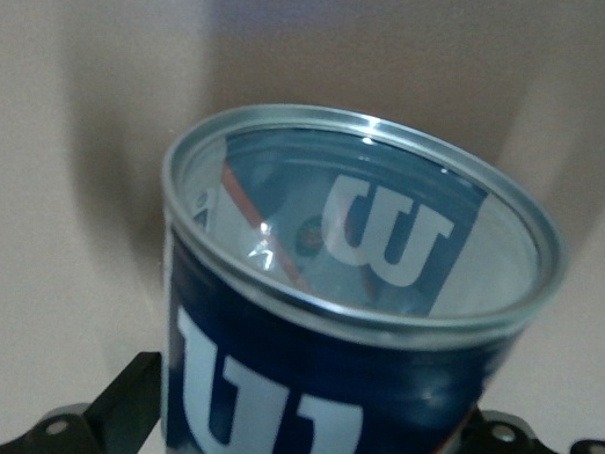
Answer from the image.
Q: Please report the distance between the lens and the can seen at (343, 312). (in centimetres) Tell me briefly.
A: Somewhere near 8.9 cm.
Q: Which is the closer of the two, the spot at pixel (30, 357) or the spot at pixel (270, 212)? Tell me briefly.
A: the spot at pixel (270, 212)
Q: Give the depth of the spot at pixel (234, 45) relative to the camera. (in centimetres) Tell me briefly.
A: Depth: 11.1 cm.
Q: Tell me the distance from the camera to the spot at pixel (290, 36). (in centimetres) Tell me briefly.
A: 10.9 cm, roughly.
